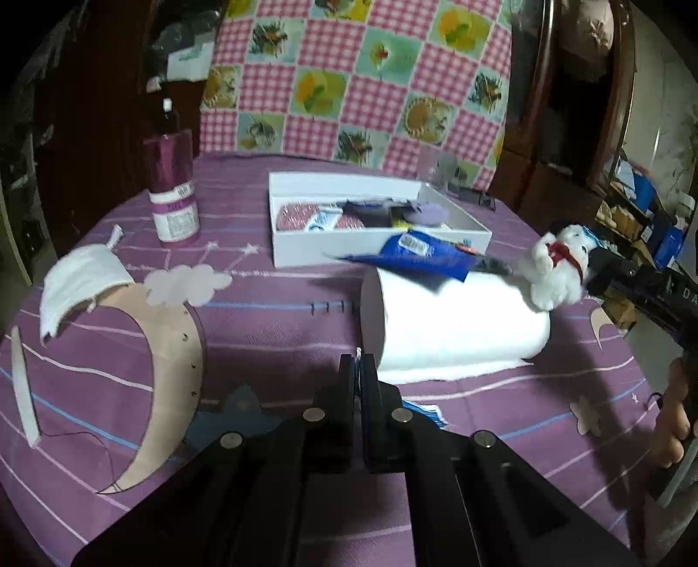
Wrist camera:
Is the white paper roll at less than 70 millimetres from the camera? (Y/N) N
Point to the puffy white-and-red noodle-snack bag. I don't see a puffy white-and-red noodle-snack bag.
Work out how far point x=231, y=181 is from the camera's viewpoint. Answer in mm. The distance between the lens and point x=231, y=181 is 431 millimetres.
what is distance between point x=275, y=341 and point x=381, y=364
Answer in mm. A string stretched from point x=275, y=341 to point x=381, y=364 would measure 79 millimetres.
